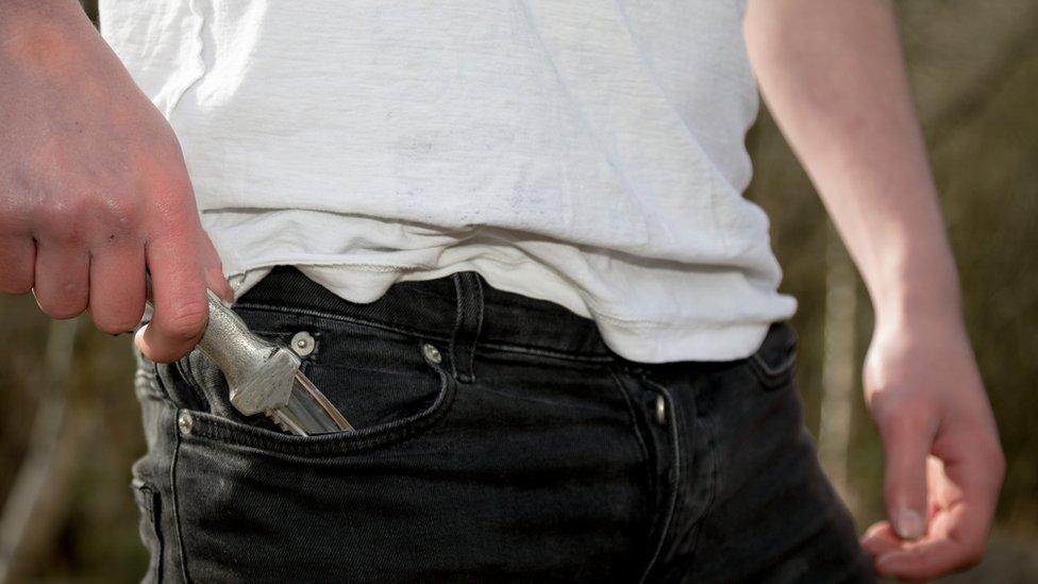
Input: Could you estimate how far the knife at column 265, row 376 is from the camera, in cm?
Output: Roughly 76.8 cm
Input: How far from the camera would you say the surface at column 126, row 230 is, in cm?
Output: Roughly 70.5 cm
Input: Tell me the distance between the surface at column 280, row 247 and the knife at column 265, row 376. Give it in cm.
Output: Roughly 7.1 cm
Input: What is the depth value of the belt loop, in cm?
Output: Roughly 84.4 cm
Input: Determine whether the jeans front pocket at column 345, row 377 is positioned at a distance of less than 200 cm from the camera. (yes/no)
Output: Yes
Input: The surface at column 814, row 138 or the surface at column 280, row 247: which one is nearer the camera?
Output: The surface at column 280, row 247
Input: What depth does the camera see the surface at column 390, row 298 at, in cm?
Output: Roughly 83.3 cm
Input: I'd like to know the distance between the jeans front pocket at column 345, row 377 and the belt loop at column 466, row 324. Give it in cm.
Output: Roughly 7.2 cm
